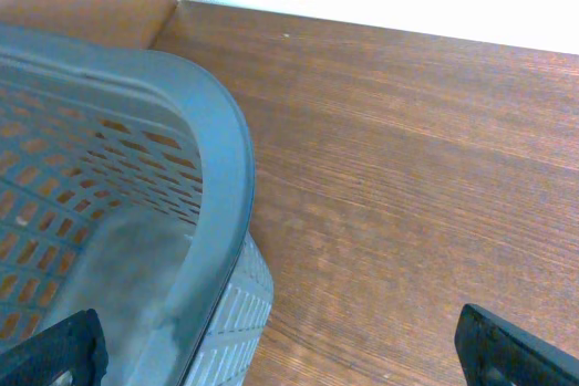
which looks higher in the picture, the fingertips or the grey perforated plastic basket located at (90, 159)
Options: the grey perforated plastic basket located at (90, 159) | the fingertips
the grey perforated plastic basket located at (90, 159)
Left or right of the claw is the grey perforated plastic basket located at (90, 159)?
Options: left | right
left
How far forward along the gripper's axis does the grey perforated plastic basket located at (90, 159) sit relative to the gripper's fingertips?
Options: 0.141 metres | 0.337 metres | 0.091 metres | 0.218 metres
0.218 metres
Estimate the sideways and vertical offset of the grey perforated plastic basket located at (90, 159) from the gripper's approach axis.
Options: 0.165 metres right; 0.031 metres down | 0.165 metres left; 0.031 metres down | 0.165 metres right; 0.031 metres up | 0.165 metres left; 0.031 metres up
0.165 metres left; 0.031 metres down
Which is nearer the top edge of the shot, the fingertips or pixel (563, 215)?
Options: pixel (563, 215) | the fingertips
pixel (563, 215)
